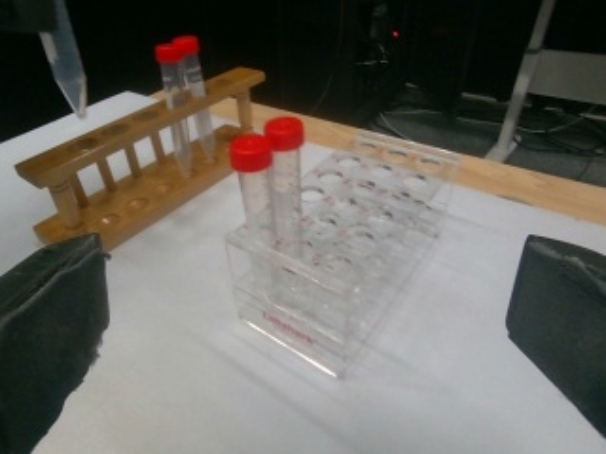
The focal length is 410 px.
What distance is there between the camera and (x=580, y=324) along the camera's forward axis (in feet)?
0.247

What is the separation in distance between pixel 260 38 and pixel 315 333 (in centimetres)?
154.8

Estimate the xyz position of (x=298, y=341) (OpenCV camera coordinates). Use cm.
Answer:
(-0.3, 6.8, 24.7)

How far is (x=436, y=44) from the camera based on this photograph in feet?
5.695

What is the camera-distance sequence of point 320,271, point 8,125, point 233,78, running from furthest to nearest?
1. point 8,125
2. point 233,78
3. point 320,271

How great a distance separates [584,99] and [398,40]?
33.23 inches

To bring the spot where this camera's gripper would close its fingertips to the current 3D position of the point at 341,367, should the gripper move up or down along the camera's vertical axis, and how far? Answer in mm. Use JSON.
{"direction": "down", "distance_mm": 73}

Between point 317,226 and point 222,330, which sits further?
point 222,330

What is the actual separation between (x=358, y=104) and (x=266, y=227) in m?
1.663

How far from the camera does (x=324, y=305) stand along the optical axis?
21.4 centimetres

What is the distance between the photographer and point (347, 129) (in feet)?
1.758

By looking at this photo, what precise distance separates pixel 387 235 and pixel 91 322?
0.178 metres

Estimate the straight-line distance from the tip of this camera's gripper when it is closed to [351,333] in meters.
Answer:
0.129

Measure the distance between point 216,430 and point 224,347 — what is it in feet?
0.173

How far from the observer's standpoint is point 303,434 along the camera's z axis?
215 mm

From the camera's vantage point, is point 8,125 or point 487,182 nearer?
point 487,182

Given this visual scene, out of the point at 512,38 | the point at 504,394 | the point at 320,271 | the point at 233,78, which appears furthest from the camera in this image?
the point at 512,38

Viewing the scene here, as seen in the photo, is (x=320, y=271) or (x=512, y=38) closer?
(x=320, y=271)

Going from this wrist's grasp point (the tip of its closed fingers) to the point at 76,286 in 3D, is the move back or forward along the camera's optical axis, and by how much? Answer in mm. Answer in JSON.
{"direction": "back", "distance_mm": 39}

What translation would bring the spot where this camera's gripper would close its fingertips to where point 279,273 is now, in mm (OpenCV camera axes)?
(-11, 19, 111)

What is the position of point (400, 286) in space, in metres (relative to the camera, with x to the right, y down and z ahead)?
(0.067, 0.042, 0.294)

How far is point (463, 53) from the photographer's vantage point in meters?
1.516

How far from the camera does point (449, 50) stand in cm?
161.9

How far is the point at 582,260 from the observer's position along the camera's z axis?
7.7cm

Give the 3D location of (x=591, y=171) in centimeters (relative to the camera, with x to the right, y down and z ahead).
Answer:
(103.1, -20.1, 157.2)

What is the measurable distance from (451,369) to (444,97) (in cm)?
163.5

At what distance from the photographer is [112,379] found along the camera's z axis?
237 millimetres
